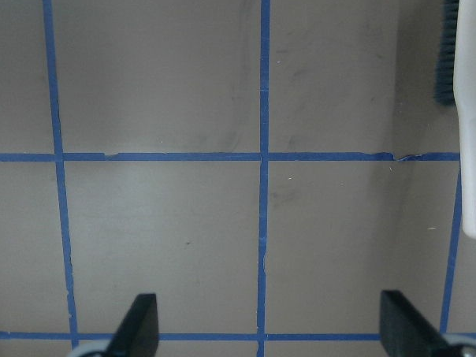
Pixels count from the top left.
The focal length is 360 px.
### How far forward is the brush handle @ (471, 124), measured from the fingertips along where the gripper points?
21.4 cm ahead.

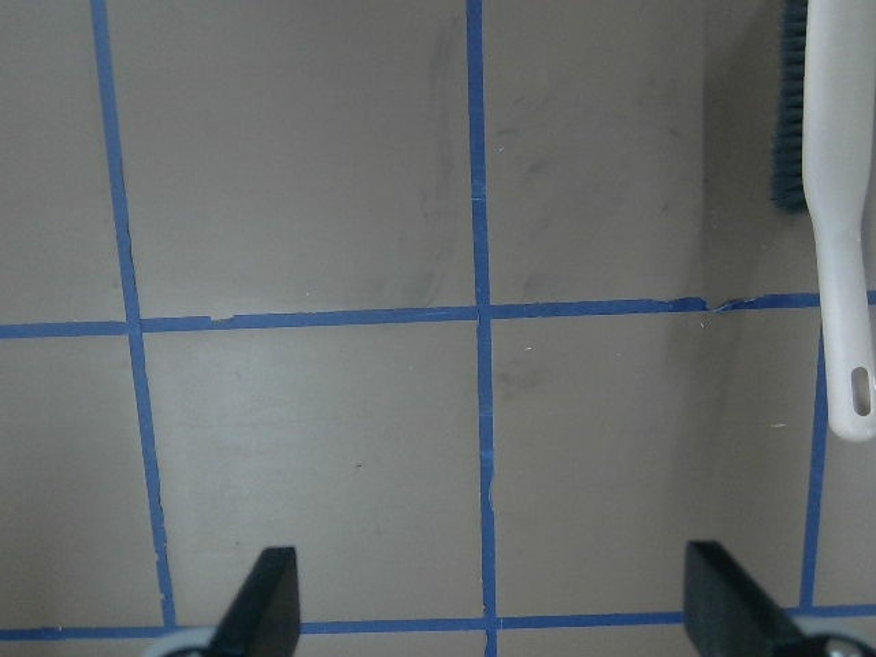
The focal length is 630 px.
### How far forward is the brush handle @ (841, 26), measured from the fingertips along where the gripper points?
21.0 cm ahead.

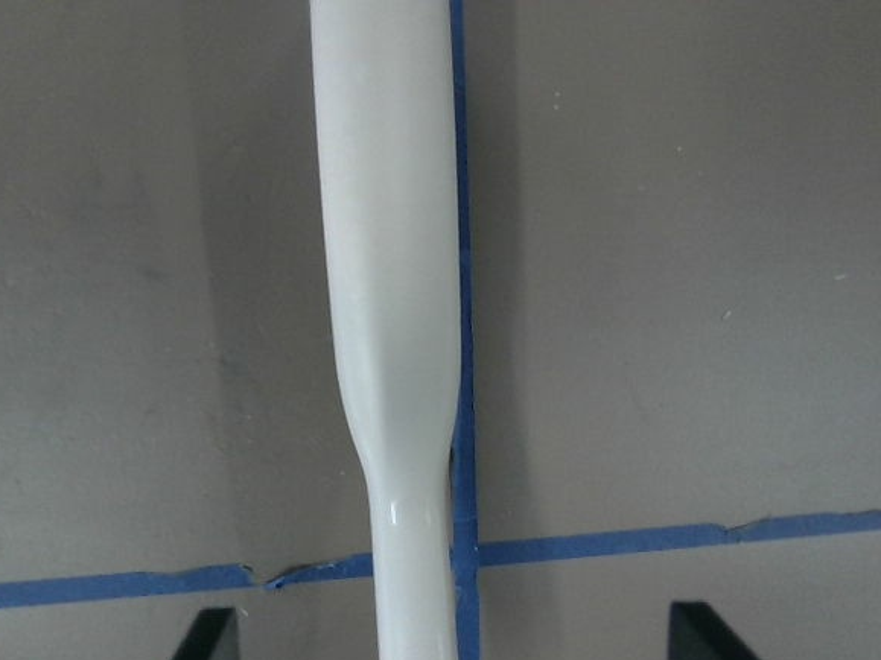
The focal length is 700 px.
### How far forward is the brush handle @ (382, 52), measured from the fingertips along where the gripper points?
4.2 cm ahead.

